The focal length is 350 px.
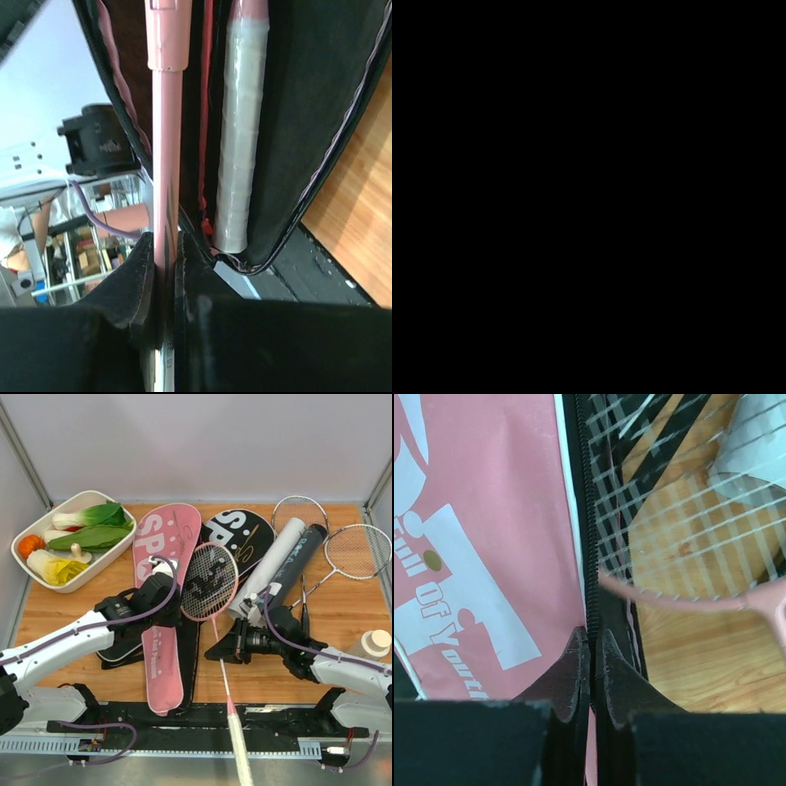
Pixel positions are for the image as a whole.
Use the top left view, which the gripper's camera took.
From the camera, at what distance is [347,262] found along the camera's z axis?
24.0cm

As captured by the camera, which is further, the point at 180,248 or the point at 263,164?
the point at 263,164

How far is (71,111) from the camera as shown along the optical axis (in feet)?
2.354

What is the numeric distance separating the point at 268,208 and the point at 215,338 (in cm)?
21.6

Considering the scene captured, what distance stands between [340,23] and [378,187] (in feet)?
0.293

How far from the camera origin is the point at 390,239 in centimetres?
20.3

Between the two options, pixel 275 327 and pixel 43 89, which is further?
pixel 43 89

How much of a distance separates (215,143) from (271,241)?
3.13 inches

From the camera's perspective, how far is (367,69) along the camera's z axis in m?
0.172

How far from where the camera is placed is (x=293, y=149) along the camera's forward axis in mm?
216

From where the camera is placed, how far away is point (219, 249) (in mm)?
258

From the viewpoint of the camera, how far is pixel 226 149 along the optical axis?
0.221m

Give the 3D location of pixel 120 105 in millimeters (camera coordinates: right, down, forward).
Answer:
(-38, -45, 172)

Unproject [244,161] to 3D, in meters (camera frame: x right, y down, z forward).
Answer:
(0.029, -0.022, 0.222)

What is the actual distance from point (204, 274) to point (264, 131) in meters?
0.152

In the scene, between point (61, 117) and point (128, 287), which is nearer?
point (128, 287)

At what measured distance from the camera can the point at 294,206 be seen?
0.229m
